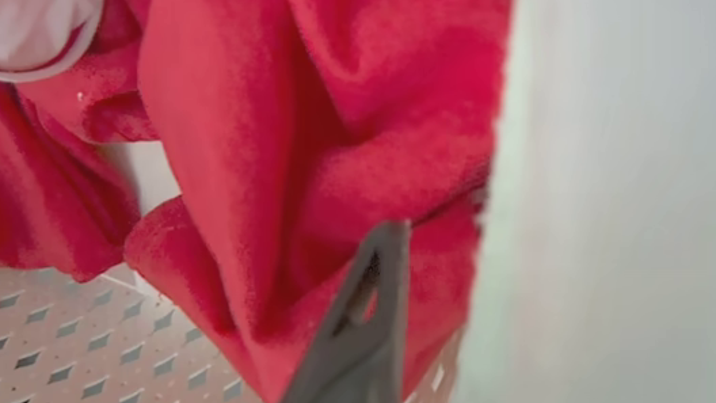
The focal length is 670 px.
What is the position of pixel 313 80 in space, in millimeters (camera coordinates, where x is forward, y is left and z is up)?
(168, 11, 30)

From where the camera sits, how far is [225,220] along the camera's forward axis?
0.528ft

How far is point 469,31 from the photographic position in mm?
162

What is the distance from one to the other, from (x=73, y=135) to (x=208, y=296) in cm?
7.8

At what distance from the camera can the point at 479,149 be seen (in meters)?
0.166

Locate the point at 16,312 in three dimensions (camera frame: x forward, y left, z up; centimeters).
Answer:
(24.3, 11.5, -3.8)

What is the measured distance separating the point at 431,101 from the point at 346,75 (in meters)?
0.022

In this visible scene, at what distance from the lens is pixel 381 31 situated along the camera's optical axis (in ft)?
0.531

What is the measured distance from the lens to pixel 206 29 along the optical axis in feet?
0.530

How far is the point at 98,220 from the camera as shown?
0.230 m

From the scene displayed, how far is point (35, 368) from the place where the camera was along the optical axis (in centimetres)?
23.2

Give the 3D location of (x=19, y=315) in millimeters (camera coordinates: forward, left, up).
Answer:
(242, 114, -39)

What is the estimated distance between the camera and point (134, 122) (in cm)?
20.9

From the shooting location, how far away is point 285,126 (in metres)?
0.164
